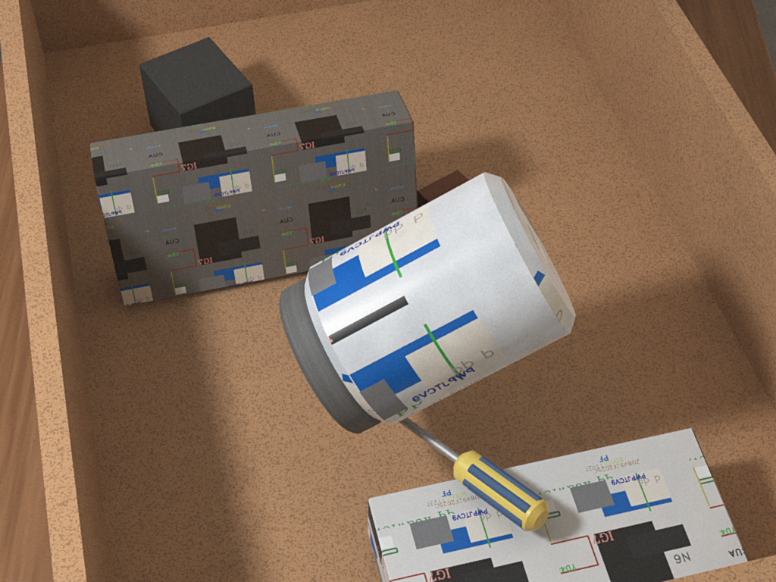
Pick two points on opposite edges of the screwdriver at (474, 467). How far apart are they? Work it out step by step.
True size: about 1.7 cm
Endpoints: (463, 483), (483, 456)
Apparent size = sqrt((483 - 463)^2 + (483 - 456)^2) = 34 px
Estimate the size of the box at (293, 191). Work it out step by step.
True size: about 18.3 cm
Endpoints: (105, 224), (415, 170)
Apparent size = sqrt((415 - 105)^2 + (224 - 170)^2) = 315 px
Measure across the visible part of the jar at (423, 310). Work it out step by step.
True size: about 8.6 cm
Endpoints: (380, 229), (464, 386)
Apparent size = sqrt((464 - 380)^2 + (386 - 229)^2) = 178 px
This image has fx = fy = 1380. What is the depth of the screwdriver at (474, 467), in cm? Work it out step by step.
Depth = focal length * true size / apparent size = 1380 * 1.7 / 34 = 69.0 cm
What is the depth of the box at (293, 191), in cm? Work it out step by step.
Depth = focal length * true size / apparent size = 1380 * 18.3 / 315 = 80.2 cm
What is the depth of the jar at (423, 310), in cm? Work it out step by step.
Depth = focal length * true size / apparent size = 1380 * 8.6 / 178 = 66.7 cm
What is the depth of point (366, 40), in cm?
99.9
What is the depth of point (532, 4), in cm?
102.5
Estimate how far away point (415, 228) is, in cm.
65.0
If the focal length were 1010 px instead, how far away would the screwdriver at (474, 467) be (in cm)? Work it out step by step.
Depth = focal length * true size / apparent size = 1010 * 1.7 / 34 = 50.5 cm
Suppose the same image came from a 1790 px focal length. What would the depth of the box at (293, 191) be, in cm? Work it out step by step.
Depth = focal length * true size / apparent size = 1790 * 18.3 / 315 = 104.0 cm
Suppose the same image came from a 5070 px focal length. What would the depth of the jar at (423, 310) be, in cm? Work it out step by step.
Depth = focal length * true size / apparent size = 5070 * 8.6 / 178 = 245.0 cm
